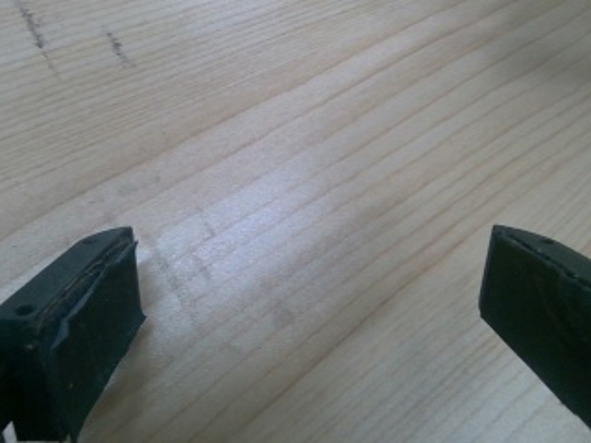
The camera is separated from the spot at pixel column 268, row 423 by 10.4cm.
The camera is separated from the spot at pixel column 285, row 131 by 13.2cm.
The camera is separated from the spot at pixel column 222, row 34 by 13.9cm.
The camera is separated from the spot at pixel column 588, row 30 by 18.4cm.
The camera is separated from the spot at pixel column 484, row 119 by 15.4cm.
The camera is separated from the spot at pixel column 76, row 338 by 6.3cm.
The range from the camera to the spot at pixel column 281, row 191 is 12.5cm.
